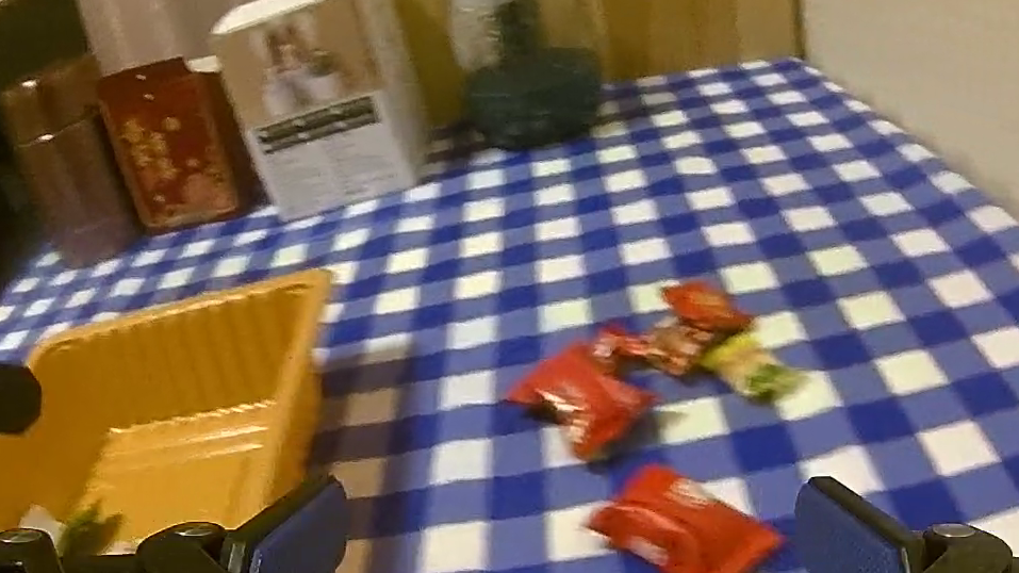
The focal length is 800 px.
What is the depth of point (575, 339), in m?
0.439
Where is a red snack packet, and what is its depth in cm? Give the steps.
Position in the image: (666, 518)
Edges: (661, 568), (710, 495)
Apparent size = sqrt((710 - 661)**2 + (568 - 495)**2) = 88 px
Real size ~ 3.4 cm
Distance from the camera = focal length * real size / apparent size = 800 * 3.4 / 88 = 30.9 cm
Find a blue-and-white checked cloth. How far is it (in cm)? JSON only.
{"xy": [979, 383], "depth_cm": 33.8}
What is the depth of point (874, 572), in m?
0.098
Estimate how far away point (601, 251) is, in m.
0.518
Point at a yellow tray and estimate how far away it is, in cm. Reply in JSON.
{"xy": [175, 412], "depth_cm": 44.1}
